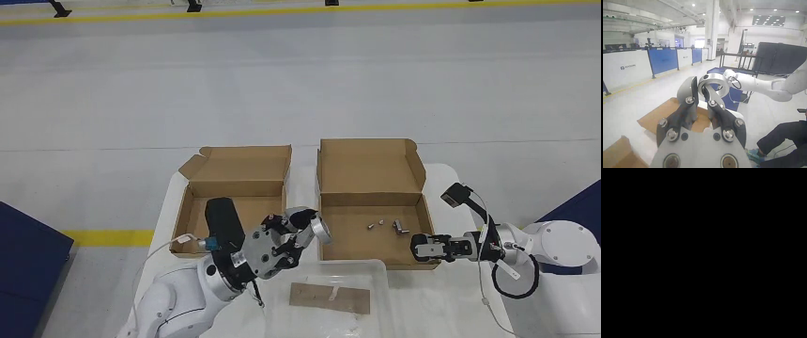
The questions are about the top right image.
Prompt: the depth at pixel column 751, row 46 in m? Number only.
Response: 5.20

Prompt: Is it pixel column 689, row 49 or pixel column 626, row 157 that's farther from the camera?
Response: pixel column 689, row 49

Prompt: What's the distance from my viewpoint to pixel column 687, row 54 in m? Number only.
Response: 4.54

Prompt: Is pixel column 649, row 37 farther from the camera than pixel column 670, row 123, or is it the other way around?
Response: pixel column 649, row 37

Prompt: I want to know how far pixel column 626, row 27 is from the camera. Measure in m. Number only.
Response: 4.13

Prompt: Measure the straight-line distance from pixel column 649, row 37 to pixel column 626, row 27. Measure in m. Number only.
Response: 1.35

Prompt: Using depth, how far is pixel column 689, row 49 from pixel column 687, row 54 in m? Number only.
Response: 0.31

